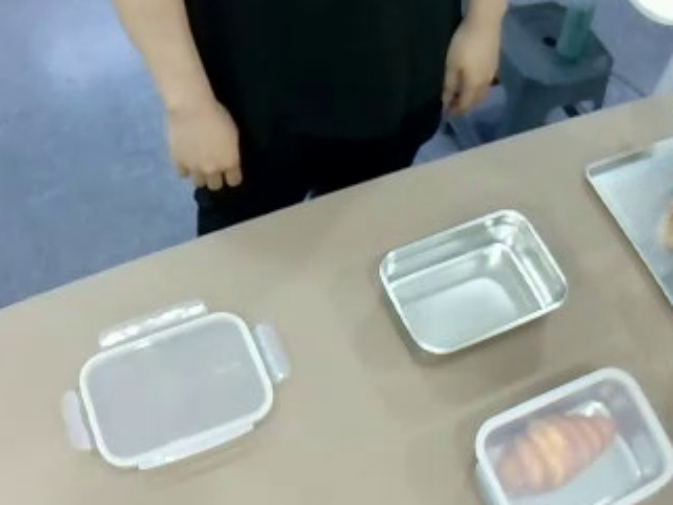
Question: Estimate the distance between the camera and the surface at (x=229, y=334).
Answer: 79.0 cm

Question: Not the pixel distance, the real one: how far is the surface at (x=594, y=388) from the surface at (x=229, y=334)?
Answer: 38.5 cm

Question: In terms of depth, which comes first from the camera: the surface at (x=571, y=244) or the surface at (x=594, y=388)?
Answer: the surface at (x=594, y=388)

